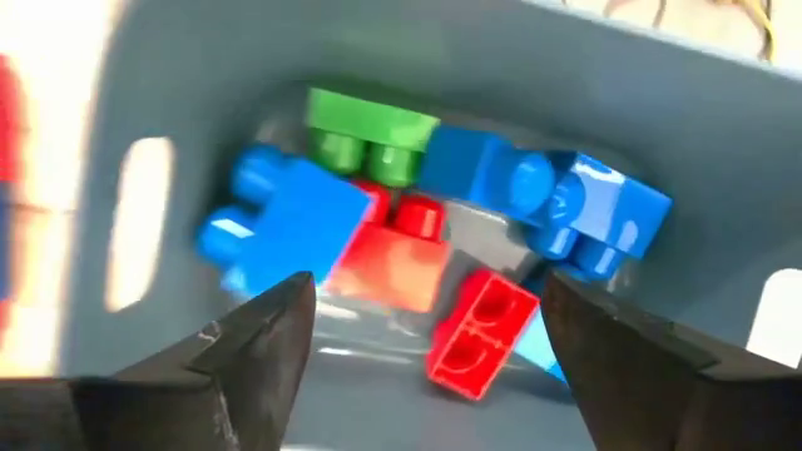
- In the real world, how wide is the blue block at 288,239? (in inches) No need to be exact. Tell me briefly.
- Measured across, the blue block at 288,239 comes to 2 in.
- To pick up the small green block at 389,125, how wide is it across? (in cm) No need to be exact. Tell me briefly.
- The small green block at 389,125 measures 2 cm across.
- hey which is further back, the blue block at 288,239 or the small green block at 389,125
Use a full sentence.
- Depth comparison of the blue block at 288,239 and the small green block at 389,125: the farther is the small green block.
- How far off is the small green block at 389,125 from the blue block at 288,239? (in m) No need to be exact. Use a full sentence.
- The distance from the blue block at 288,239 to the small green block at 389,125 is 0.08 m.
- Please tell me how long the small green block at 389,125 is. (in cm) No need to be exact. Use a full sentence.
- A ruler laid along the small green block at 389,125 would read about 6 cm.
